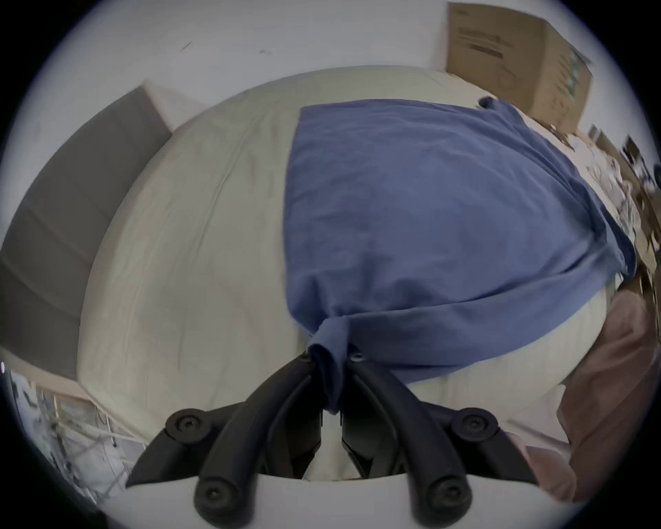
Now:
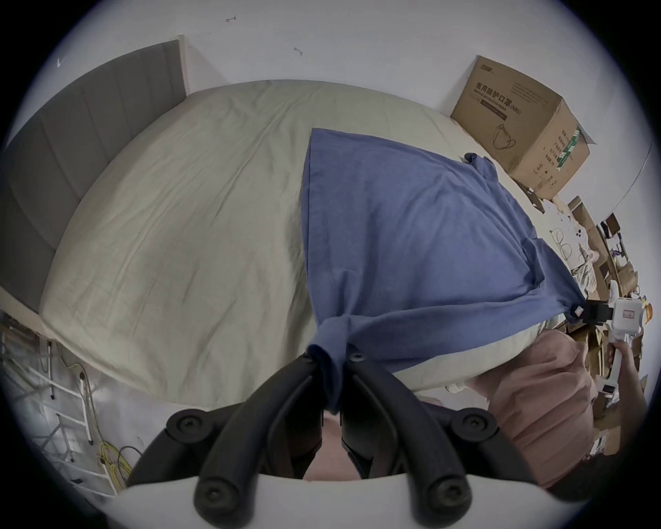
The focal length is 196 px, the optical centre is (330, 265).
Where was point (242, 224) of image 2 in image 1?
[226, 252]
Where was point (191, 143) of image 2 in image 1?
[175, 176]
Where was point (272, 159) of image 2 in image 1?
[254, 163]
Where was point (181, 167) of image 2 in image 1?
[167, 205]
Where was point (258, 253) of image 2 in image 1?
[248, 286]
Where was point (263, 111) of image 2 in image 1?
[242, 118]
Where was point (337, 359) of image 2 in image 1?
on the gripper
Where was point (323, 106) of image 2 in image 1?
[304, 93]
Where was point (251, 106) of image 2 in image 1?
[230, 119]
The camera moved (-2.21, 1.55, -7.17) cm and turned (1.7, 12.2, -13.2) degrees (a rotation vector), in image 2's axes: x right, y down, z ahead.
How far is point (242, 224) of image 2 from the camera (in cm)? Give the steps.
In image 1: (226, 252)
Lens distortion: too large to triangulate
Depth by eye ~ 22.0 cm
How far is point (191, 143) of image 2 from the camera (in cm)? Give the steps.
In image 1: (175, 176)
Lens distortion: too large to triangulate
Depth by eye ~ 30.0 cm
